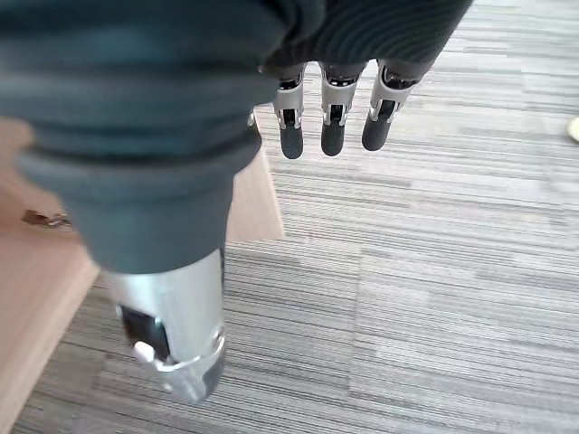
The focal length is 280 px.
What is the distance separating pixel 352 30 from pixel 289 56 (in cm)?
1.8

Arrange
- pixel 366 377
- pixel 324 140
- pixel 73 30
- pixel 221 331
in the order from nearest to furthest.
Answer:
pixel 73 30 → pixel 221 331 → pixel 324 140 → pixel 366 377

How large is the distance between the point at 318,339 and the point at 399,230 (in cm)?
29.2

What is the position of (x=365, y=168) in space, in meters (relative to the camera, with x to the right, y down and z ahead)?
(0.219, -0.153, 0.701)

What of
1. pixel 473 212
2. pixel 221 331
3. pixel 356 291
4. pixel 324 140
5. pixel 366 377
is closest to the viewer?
pixel 221 331

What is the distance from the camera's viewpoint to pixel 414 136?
2.450 ft

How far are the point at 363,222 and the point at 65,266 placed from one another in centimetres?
60.4

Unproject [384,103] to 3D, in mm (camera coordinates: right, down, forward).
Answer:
(52, -62, 138)

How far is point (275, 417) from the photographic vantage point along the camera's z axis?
0.46 metres

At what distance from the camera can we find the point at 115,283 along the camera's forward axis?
5.4 centimetres

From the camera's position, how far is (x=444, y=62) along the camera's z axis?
888 millimetres

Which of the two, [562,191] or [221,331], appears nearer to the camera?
[221,331]

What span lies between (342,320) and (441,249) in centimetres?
26.3

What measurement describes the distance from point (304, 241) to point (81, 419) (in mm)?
498

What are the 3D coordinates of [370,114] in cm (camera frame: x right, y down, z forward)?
(5.0, -6.1, 15.1)

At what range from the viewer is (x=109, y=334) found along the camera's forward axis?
0.54 meters

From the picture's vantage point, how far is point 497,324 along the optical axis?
0.52 meters

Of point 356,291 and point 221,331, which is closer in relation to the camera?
point 221,331

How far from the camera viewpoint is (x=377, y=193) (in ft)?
2.18

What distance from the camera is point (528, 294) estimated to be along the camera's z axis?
54.0 centimetres

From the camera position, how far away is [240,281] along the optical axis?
57.3 cm

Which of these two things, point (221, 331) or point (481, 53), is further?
point (481, 53)

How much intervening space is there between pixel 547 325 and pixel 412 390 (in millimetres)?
285
